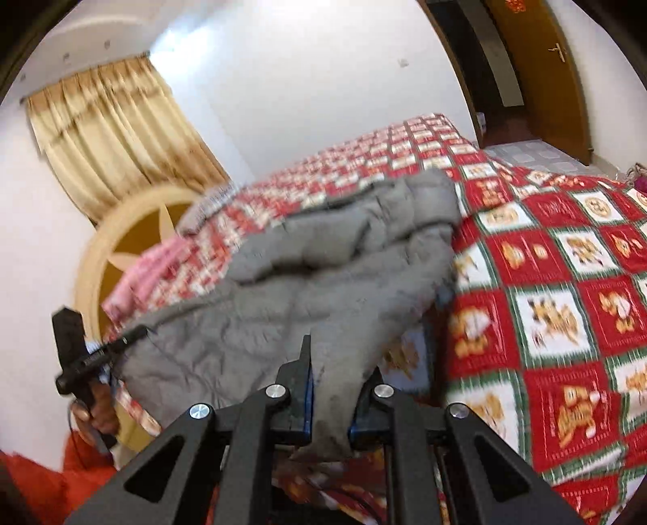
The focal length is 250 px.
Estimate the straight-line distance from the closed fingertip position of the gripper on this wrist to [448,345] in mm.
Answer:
141

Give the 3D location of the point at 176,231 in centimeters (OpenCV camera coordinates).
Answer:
(-118.0, -36.0, 168.0)

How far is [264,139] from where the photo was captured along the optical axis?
91.54 inches

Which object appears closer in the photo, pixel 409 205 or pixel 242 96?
pixel 409 205

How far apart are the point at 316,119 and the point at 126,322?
2.299 metres

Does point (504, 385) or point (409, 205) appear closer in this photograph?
point (504, 385)

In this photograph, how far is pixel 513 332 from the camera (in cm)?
17.4

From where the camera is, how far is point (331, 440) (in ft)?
0.232

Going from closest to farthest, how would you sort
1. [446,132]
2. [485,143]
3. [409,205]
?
[409,205] < [446,132] < [485,143]

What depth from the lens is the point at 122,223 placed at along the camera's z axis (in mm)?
1301

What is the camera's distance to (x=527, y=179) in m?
0.402

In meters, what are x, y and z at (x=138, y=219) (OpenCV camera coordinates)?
(-1.390, -0.431, 1.416)

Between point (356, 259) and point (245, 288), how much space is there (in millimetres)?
216

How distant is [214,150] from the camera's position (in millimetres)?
2135

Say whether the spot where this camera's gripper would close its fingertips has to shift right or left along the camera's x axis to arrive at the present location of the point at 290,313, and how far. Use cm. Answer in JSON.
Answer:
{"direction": "left", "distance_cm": 5.2}

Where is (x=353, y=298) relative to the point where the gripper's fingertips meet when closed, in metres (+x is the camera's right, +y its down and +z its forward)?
(0.033, -0.010, 0.183)

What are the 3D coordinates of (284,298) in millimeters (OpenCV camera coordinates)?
(-64, 32, 374)

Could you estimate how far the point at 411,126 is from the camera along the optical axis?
3.319ft

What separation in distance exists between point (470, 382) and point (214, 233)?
1.207 metres

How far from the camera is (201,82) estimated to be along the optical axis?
1876 mm

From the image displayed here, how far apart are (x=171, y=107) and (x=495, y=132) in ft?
11.208

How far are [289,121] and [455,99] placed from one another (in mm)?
1649

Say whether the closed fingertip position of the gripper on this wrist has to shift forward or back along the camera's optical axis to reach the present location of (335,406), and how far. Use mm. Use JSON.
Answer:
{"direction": "back", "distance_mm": 53}

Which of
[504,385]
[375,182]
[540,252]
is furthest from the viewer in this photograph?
[375,182]

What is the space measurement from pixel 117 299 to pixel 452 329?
1356mm

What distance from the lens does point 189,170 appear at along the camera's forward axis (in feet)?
6.051

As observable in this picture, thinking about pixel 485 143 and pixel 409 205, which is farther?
pixel 485 143
